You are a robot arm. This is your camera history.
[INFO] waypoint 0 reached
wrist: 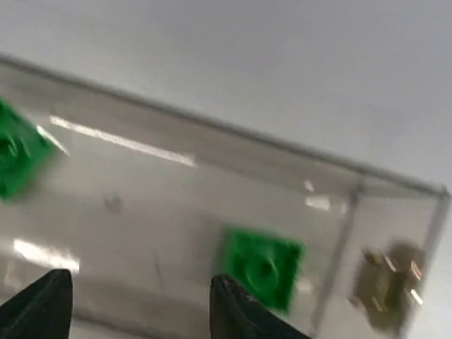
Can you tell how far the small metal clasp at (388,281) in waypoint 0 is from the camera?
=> About 20.2 cm.
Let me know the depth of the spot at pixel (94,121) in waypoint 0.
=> About 22.5 cm.
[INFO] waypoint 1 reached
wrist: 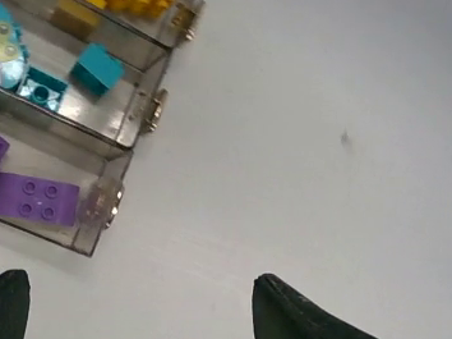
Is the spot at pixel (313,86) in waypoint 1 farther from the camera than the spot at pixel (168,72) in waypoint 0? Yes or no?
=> Yes.
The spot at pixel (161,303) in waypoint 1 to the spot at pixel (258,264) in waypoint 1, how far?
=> About 9.8 cm.
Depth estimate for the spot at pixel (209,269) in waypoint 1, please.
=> About 43.0 cm.
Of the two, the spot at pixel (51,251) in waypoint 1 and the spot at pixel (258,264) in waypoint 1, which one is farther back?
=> The spot at pixel (258,264) in waypoint 1.
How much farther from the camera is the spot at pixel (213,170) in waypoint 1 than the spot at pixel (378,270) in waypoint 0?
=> 23.4 cm.
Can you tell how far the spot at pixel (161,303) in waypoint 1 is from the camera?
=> About 40.7 cm.
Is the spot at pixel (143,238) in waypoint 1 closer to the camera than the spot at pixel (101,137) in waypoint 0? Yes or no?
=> No.
